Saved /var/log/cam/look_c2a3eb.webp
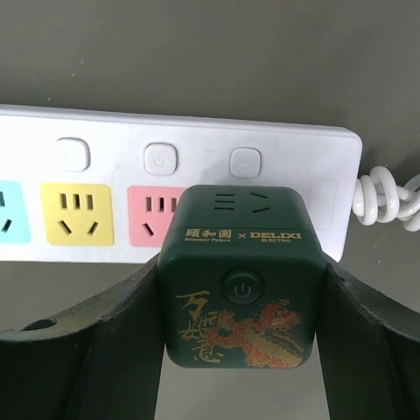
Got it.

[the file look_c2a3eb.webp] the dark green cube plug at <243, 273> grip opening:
55 mm.
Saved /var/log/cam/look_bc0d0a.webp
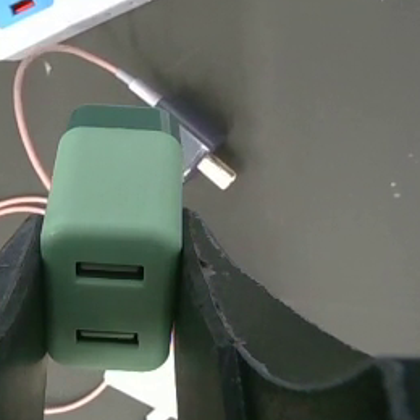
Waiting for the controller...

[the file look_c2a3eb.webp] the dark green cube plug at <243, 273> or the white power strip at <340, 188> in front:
The dark green cube plug.
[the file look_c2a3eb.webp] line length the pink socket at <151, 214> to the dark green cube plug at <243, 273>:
81 mm.
